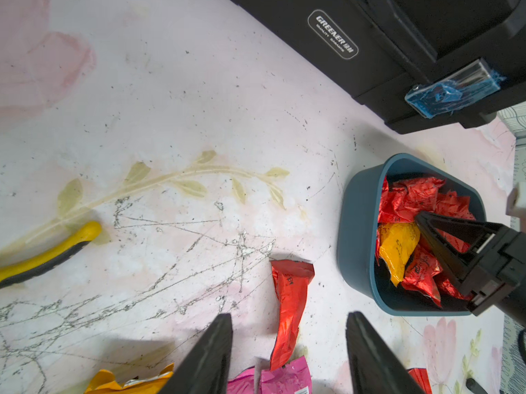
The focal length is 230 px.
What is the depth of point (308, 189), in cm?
27.2
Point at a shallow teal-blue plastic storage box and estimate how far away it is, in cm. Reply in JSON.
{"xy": [370, 281], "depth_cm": 22.6}
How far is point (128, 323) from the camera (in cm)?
18.2
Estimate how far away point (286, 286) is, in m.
0.218
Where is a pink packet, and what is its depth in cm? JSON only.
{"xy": [285, 390], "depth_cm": 22.2}
